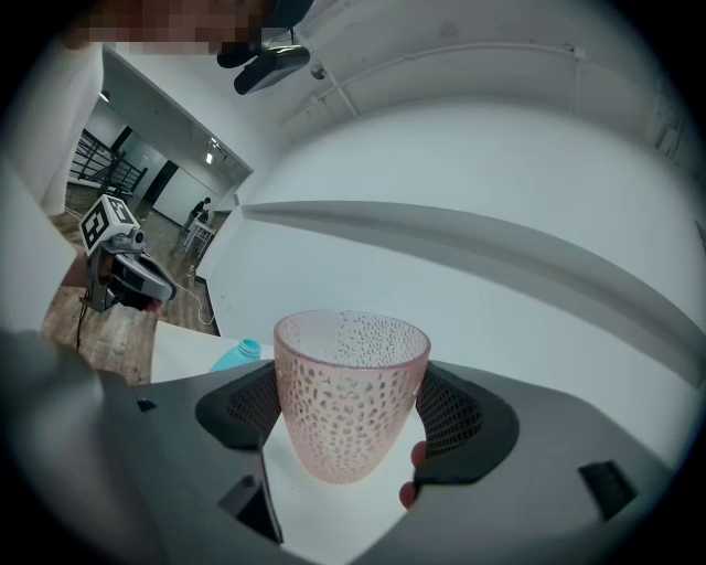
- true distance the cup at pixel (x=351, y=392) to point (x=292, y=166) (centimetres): 249.5
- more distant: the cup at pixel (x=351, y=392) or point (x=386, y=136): point (x=386, y=136)
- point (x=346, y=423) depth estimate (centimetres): 5.4
